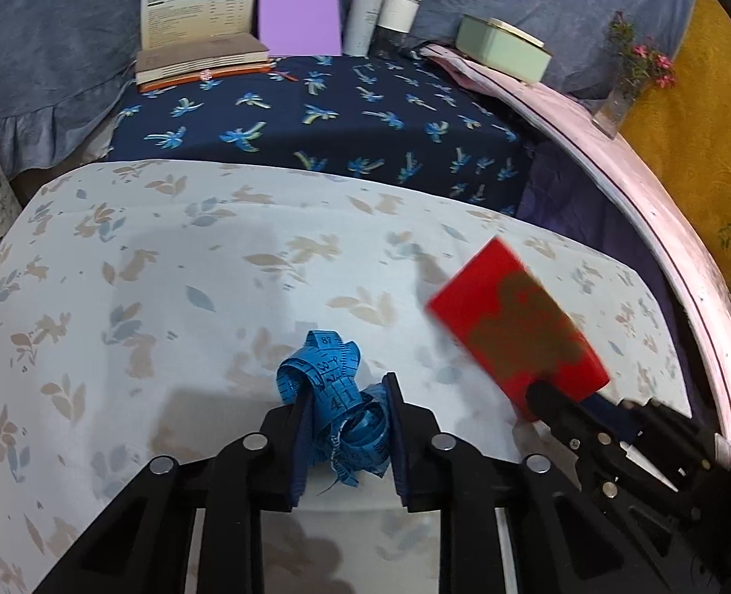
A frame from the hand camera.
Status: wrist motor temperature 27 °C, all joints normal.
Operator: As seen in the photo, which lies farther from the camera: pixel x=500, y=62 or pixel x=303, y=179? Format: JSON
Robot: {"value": "pixel x=500, y=62"}
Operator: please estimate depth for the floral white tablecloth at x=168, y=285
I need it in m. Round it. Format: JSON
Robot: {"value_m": 0.14}
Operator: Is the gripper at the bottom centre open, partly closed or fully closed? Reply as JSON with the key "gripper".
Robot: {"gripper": "partly closed"}
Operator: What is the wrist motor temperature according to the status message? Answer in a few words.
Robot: 27 °C
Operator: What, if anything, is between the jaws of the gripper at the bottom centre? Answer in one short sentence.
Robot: A bundled blue measuring tape is between its jaws.
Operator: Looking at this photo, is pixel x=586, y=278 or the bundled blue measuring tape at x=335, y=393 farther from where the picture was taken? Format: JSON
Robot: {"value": "pixel x=586, y=278"}
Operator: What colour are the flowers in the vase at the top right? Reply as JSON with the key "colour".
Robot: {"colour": "pink"}
